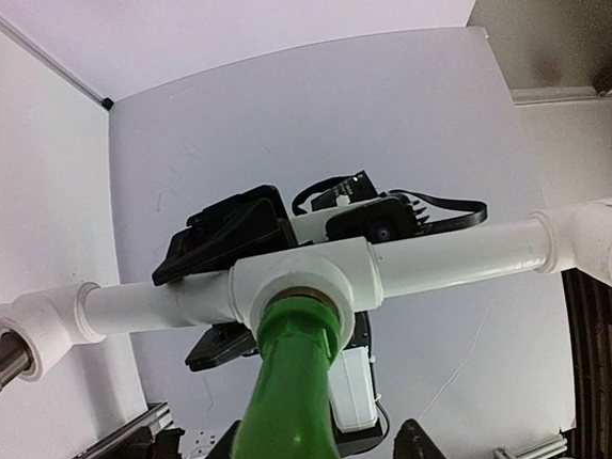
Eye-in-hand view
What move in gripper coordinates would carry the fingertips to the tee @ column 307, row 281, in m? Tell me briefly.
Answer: Shift 0.009 m left, 0.020 m up and 0.052 m forward.
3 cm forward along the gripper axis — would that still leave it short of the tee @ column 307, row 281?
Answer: Yep.
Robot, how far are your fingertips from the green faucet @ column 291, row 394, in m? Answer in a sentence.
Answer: The green faucet @ column 291, row 394 sits 0.026 m from the gripper's fingertips.
